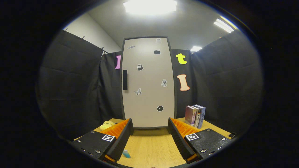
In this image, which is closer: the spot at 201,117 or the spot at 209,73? It looks like the spot at 201,117 is nearer.
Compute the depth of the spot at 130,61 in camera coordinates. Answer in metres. The camera is 0.482 m from the spot at 130,61.
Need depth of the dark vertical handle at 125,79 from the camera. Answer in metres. I'd say 0.464 m.
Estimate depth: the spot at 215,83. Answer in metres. 0.775 m from the camera.
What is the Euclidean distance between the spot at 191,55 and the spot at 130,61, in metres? I'd say 1.292 m.
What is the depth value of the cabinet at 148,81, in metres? 0.479 m from the camera.
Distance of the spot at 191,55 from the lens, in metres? It's 1.219 m away.
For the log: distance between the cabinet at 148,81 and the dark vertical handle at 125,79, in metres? That's roughly 0.150 m.
